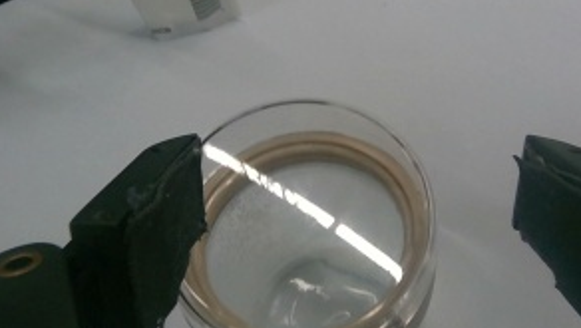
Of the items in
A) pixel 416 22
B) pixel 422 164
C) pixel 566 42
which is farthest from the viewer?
pixel 416 22

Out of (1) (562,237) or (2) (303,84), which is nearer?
(1) (562,237)

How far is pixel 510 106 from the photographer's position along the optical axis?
26.4 cm

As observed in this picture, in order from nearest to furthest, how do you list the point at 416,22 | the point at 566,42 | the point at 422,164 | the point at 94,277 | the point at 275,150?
the point at 94,277
the point at 275,150
the point at 422,164
the point at 566,42
the point at 416,22

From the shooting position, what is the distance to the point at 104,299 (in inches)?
2.76

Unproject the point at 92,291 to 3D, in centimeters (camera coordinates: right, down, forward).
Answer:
(-3.0, 1.9, 6.9)

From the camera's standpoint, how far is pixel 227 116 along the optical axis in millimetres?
303

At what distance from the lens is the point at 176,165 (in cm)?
8.4

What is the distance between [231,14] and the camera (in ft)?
1.214

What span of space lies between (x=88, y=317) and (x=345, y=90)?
251mm

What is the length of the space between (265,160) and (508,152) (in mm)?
164

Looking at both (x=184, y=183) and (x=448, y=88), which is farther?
(x=448, y=88)

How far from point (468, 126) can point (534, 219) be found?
18.9 centimetres

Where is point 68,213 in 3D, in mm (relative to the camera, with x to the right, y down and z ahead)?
(-134, 30, 273)

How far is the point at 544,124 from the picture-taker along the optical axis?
0.824 feet

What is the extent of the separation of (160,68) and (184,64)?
19 millimetres

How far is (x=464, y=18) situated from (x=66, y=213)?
31.2 centimetres

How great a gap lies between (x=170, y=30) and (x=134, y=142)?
0.383ft

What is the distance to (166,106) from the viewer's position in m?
0.319

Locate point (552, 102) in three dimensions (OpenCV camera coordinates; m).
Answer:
(0.166, -0.039, 0.260)

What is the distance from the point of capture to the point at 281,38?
34.7 cm

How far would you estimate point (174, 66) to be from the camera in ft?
1.141
